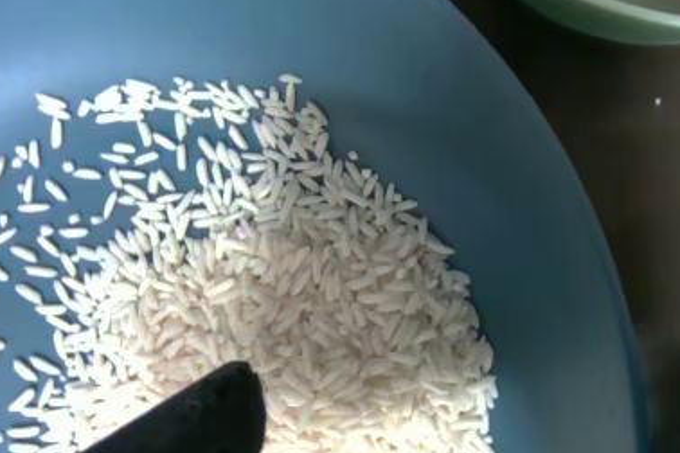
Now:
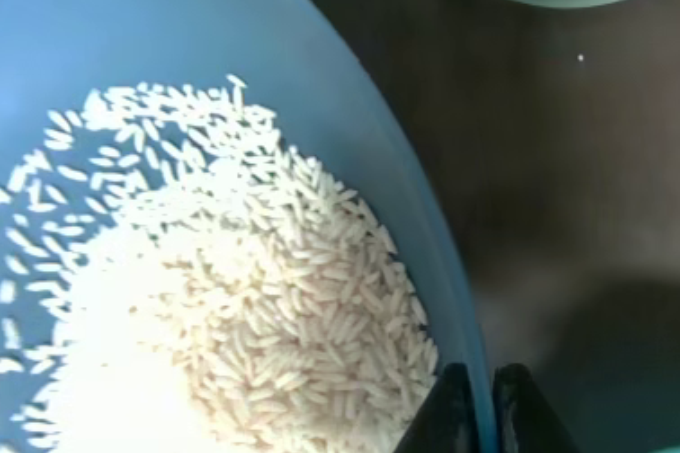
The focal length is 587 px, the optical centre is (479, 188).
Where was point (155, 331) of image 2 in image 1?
hidden
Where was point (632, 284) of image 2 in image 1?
out of view
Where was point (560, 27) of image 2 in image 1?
[635, 64]
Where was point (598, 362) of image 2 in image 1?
[665, 451]
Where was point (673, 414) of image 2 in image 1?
out of view
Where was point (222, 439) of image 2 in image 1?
out of view
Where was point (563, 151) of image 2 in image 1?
[634, 207]
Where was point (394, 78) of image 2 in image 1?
hidden
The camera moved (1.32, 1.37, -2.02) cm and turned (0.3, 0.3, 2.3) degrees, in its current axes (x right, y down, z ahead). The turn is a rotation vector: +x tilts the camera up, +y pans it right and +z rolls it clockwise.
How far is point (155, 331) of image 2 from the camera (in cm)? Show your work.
Same point in image 1: hidden, so can't triangulate
Depth ≈ 14.1 cm
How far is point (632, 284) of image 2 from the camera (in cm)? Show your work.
Same point in image 1: out of view, so can't triangulate
Depth ≈ 15.6 cm
